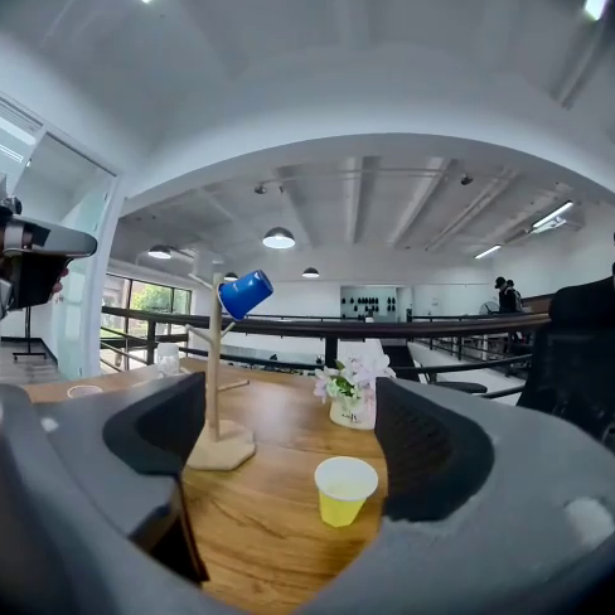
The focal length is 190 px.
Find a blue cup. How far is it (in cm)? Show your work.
Location: (240, 295)
Opposite edges: (225, 306), (267, 278)
Size in the image = √((267 - 225)² + (306 - 278)²) = 50 px
Actual size ≈ 8.1 cm
Distance from the camera = focal length · actual size / size in the image = 190 · 8.1 / 50 = 30.8 cm
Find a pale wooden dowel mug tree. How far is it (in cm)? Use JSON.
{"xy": [226, 444], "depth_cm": 28.6}
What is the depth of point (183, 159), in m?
1.416
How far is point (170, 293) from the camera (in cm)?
613.1
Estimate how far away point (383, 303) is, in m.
7.080
